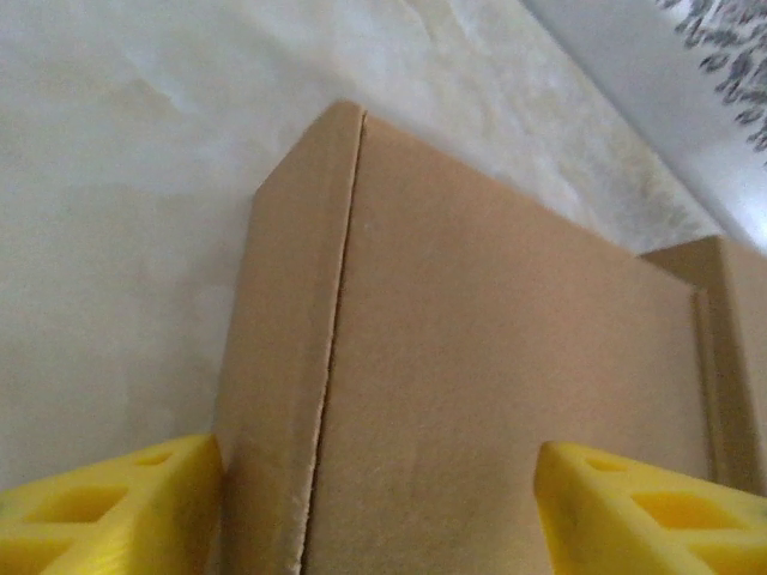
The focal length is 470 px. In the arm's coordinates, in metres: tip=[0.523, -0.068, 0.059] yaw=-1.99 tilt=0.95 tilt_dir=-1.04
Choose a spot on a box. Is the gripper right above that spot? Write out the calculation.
Box: at (479, 359)
Spot straight below the gripper: (379, 463)
Gap right in the image ≈ 0.018 m
Gap up in the image ≈ 0.021 m
Image right, in the arm's axes = (cos(yaw), sin(yaw)) = (cos(-1.99), sin(-1.99)) = (-0.407, -0.913)
Image up, in the arm's axes = (-sin(yaw), cos(yaw)) = (0.913, -0.407)
Move = gap right × image right + gap up × image up = 0.018 × (-0.407, -0.913) + 0.021 × (0.913, -0.407) = (0.012, -0.025) m
Target = tip + move = (0.523, -0.068) + (0.012, -0.025) = (0.535, -0.093) m
Distance to move = √(0.012² + (-0.025)²) = 0.028 m
Lined up (within 0.02 m)? 0.028 ≥ 0.02, so no
